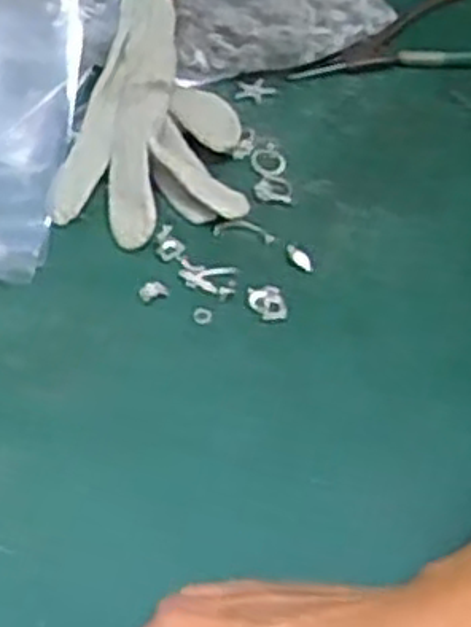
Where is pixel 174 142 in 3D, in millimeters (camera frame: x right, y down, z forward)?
(-40, -110, 634)

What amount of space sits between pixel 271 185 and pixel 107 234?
0.111 m

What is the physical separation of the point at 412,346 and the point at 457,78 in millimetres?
235

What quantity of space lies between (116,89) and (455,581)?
0.384 meters

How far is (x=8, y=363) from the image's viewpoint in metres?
0.554

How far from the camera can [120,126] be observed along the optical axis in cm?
63.0

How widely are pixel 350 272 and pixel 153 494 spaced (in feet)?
0.599

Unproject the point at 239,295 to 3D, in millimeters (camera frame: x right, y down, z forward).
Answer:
(2, -11, 584)

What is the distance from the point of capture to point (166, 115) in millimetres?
632

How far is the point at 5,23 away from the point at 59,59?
0.042 metres

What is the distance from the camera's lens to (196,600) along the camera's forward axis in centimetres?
41.8

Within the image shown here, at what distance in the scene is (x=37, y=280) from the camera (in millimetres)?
585

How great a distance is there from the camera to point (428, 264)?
598 mm

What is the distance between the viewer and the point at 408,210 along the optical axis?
2.056 ft

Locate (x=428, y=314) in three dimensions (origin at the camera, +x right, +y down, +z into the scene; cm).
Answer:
(11.1, 0.0, 57.9)

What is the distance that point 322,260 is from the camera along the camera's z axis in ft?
1.970

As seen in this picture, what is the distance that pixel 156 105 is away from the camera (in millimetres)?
627
